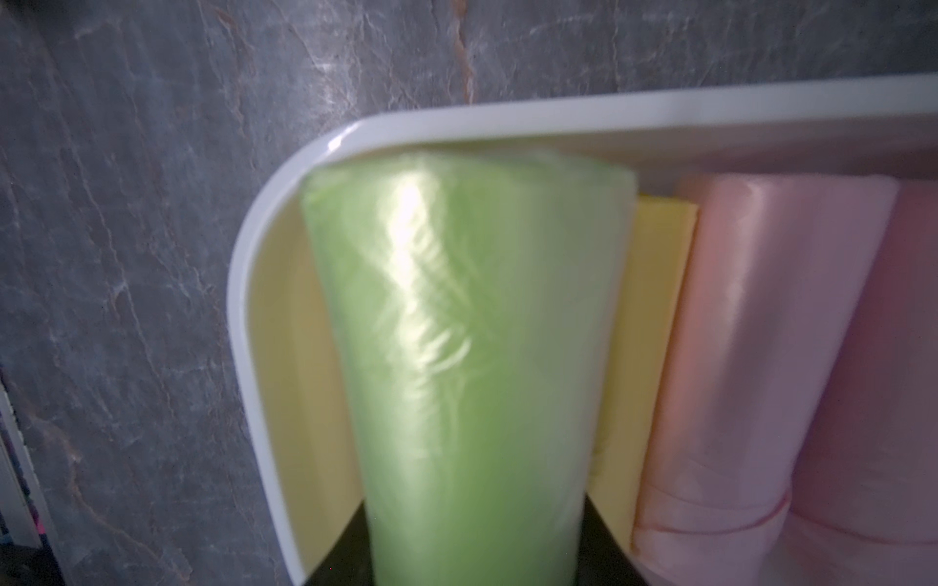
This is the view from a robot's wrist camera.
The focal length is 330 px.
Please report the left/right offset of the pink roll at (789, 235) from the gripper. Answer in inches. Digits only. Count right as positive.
3.0
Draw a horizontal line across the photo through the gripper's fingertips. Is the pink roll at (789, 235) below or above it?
above
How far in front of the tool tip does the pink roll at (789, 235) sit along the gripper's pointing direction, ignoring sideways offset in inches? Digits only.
0.5
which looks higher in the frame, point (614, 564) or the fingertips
the fingertips
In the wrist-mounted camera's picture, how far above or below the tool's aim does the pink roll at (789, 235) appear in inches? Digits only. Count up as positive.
2.5
